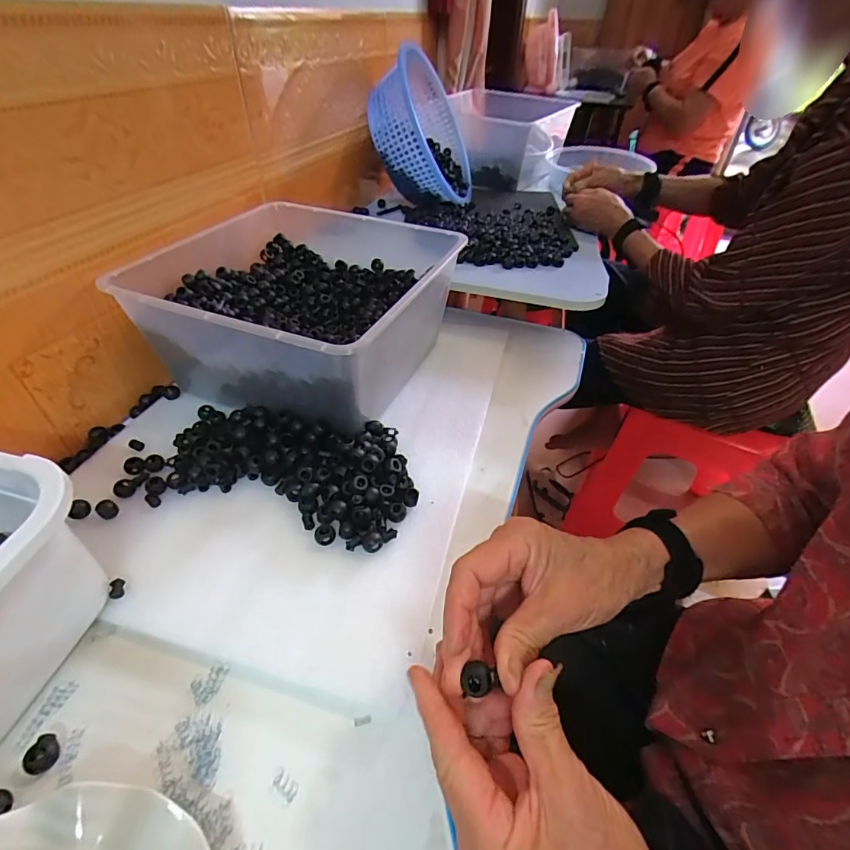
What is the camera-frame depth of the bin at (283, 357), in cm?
55.3
